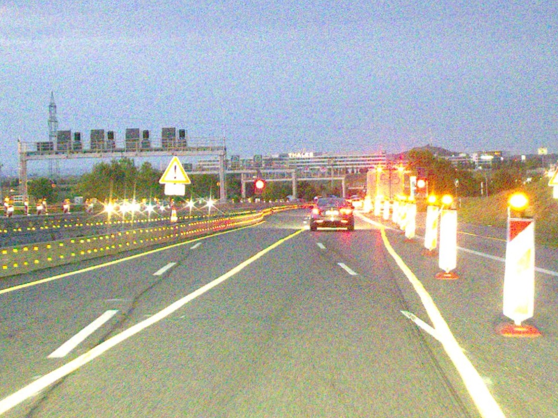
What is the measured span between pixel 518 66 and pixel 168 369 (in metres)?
6.24

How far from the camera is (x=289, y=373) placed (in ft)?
51.4

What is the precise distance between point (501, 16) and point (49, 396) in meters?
8.16

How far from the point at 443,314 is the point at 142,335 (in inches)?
198

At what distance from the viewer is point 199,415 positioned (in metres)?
12.8

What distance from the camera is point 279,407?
1320 centimetres

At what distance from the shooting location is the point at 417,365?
16556 mm

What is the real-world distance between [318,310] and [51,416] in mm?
11656

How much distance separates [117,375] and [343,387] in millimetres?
2009

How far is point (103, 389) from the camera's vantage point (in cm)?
1443

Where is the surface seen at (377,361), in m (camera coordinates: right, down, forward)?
(0.89, 1.36, 16.91)

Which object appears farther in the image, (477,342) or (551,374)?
(477,342)

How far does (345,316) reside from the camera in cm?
2289

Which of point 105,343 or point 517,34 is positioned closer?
point 105,343

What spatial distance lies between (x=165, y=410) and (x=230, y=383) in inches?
75.8

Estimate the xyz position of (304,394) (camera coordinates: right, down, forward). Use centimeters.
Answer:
(19, 139, 1416)

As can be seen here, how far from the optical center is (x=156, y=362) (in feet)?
54.9

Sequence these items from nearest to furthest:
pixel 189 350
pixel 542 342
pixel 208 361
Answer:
pixel 208 361 < pixel 189 350 < pixel 542 342

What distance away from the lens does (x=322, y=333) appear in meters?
19.9

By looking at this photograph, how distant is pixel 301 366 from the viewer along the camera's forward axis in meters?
16.3

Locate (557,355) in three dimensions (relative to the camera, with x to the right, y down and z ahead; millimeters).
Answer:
(2614, 1365, 17605)

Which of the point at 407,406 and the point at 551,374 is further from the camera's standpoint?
the point at 551,374

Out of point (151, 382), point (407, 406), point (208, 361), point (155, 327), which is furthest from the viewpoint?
point (155, 327)
